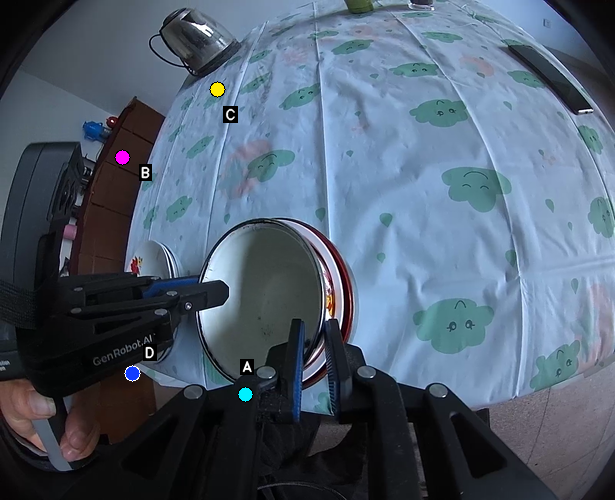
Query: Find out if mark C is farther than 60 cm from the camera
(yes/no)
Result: No.
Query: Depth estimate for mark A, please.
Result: Roughly 6.7 cm from the viewpoint.
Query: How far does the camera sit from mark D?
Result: About 137.4 cm.
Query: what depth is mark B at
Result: Maybe 142.9 cm.
